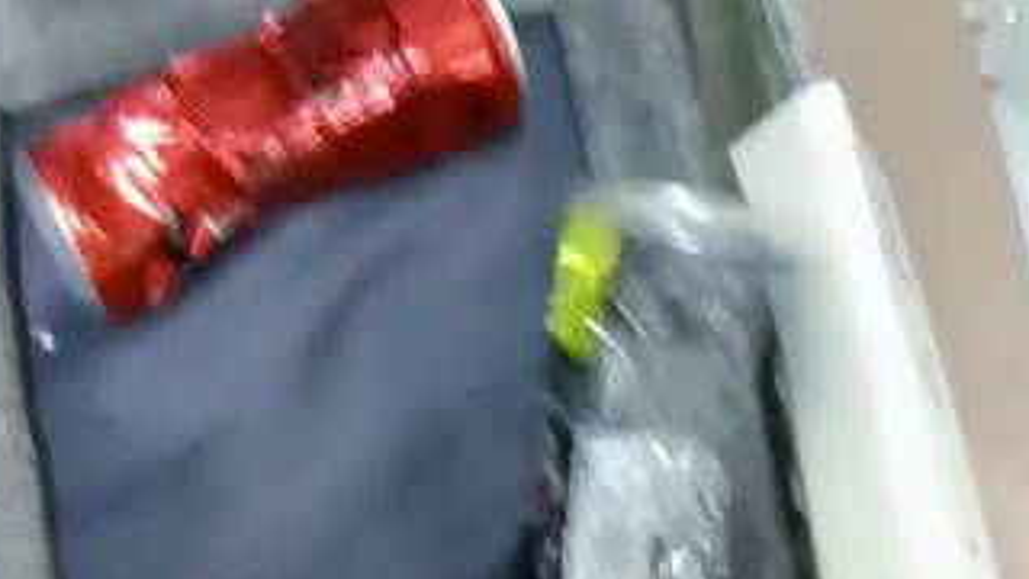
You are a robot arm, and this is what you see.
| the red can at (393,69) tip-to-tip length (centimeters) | 13 |
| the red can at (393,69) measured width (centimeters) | 5 |
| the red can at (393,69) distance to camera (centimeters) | 30 |
